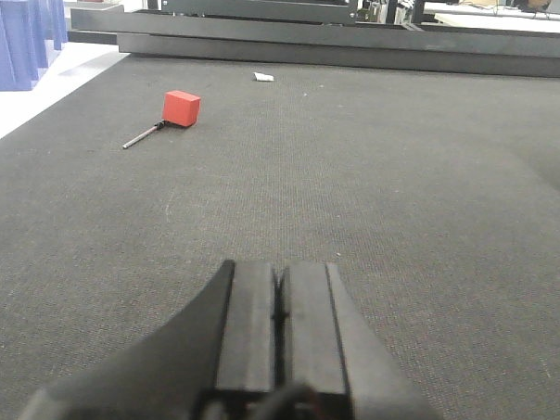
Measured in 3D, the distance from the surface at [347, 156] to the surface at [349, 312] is forty-six centimetres.
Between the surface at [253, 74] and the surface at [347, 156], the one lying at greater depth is the surface at [253, 74].
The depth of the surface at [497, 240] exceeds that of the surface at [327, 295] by twenty-nine centimetres.
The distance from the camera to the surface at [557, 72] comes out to one hundred two centimetres.
